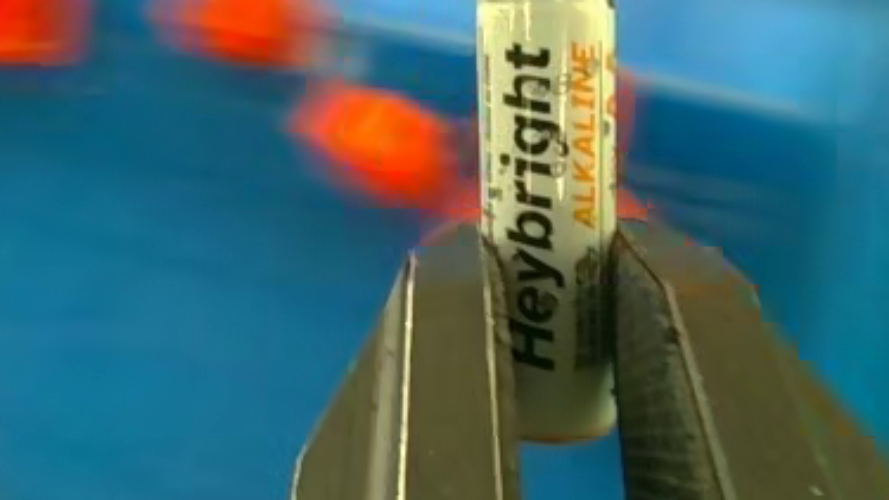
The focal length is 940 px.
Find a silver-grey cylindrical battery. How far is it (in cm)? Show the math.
Pixel: (544, 17)
Opposite edges: (483, 206), (615, 204)
Size in pixels = √((615 - 483)² + (206 - 204)²) = 132 px
Physical size ≈ 1.3 cm
Depth = focal length × physical size / size in pixels = 940 × 1.3 / 132 = 9.3 cm
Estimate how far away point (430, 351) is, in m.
0.07
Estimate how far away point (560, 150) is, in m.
0.09
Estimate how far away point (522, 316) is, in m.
0.09
